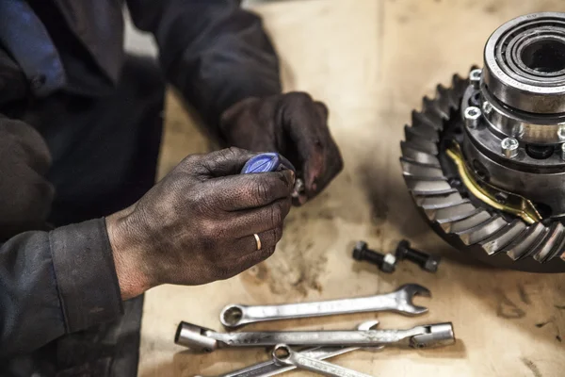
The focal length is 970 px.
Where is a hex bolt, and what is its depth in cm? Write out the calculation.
Pixel: (417, 256)
Edges: (396, 247), (437, 266)
Size in pixels = √((437 − 396)² + (266 − 247)²) = 45 px
Physical size ≈ 4.1 cm
Distance = focal length × physical size ÷ size in pixels = 970 × 4.1 ÷ 45 = 88.4 cm
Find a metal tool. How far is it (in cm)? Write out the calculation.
Pixel: (315, 337)
Edges: (174, 339), (453, 336)
Size in pixels = √((453 − 174)² + (339 − 336)²) = 279 px
Physical size ≈ 24.1 cm
Distance = focal length × physical size ÷ size in pixels = 970 × 24.1 ÷ 279 = 83.8 cm
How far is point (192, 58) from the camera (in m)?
1.054
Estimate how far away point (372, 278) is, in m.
0.892
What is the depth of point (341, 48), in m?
1.105
